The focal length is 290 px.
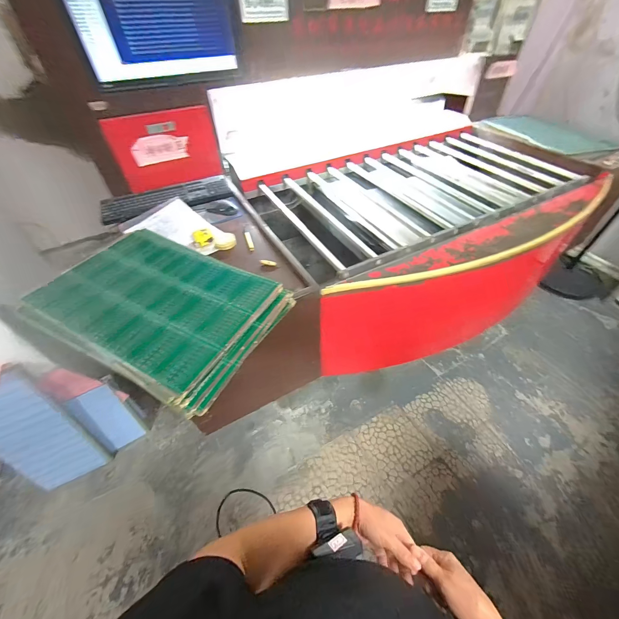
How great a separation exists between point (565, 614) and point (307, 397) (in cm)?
119.9

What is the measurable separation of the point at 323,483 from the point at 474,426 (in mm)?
797

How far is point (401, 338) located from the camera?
193.5cm

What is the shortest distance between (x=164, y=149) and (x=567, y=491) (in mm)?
2136

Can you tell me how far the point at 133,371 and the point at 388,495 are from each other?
1182mm

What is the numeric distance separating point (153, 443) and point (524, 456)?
1731 millimetres

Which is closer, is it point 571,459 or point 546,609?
point 546,609

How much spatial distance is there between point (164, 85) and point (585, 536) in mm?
2287

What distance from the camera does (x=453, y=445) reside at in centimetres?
138.6

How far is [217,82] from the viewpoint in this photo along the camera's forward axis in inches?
39.47

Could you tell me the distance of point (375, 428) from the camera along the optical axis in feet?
4.691

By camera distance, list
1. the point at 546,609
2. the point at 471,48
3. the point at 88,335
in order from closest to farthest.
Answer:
1. the point at 88,335
2. the point at 546,609
3. the point at 471,48

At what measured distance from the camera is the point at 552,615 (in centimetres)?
102.3

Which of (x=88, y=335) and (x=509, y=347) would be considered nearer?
(x=88, y=335)

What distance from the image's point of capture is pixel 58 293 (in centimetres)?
68.3

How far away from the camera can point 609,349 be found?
5.693ft

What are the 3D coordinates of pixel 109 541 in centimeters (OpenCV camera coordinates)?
(-78.3, 90.7, 116.7)

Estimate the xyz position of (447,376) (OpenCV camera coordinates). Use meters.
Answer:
(0.775, 0.375, 1.633)

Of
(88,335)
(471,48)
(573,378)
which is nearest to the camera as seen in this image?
(88,335)

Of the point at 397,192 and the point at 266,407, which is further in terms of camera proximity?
the point at 266,407

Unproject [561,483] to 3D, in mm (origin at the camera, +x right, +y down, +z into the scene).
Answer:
(1118, 769, 1282)

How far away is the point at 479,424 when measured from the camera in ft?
4.745

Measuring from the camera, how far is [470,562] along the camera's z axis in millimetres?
1116
